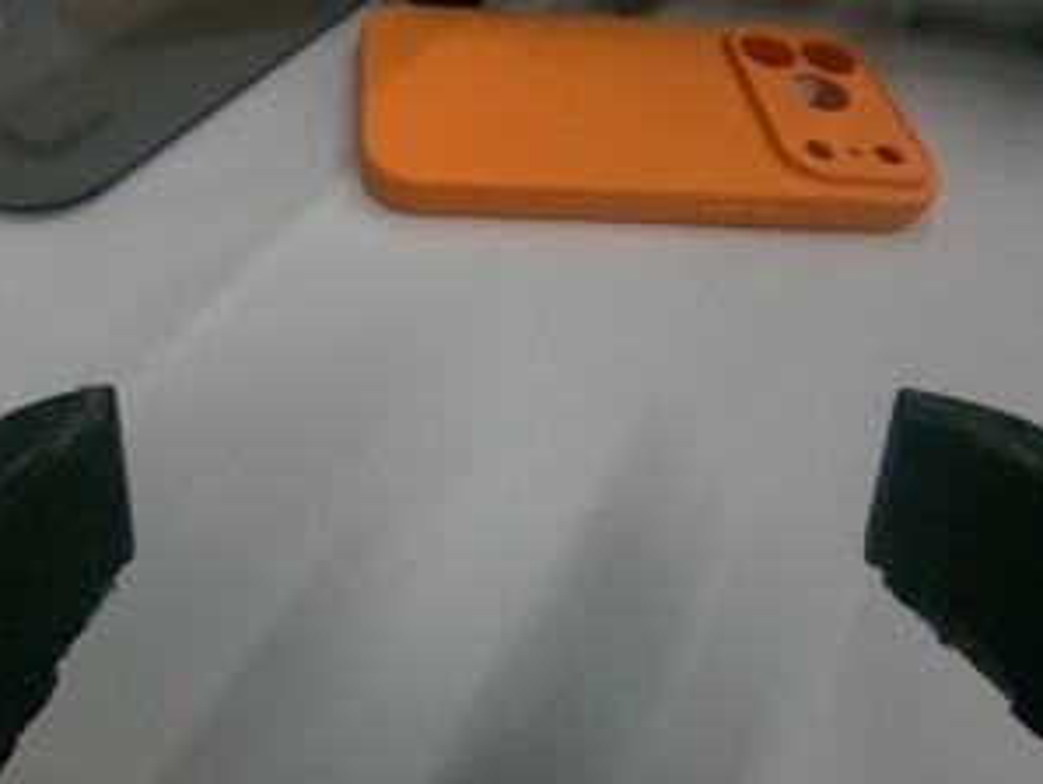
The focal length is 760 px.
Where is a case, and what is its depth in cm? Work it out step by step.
Position in the image: (600, 110)
Edge pixels: (363, 108), (912, 128)
Size in pixels = sqrt((912 - 363)^2 + (128 - 108)^2) = 549 px
True size: about 14.9 cm
Depth = focal length * true size / size in pixels = 760 * 14.9 / 549 = 20.6 cm
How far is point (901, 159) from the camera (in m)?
0.199
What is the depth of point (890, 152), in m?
0.200
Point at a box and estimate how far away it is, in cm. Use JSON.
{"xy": [5, 64], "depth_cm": 20.1}
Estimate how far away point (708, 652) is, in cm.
13.5
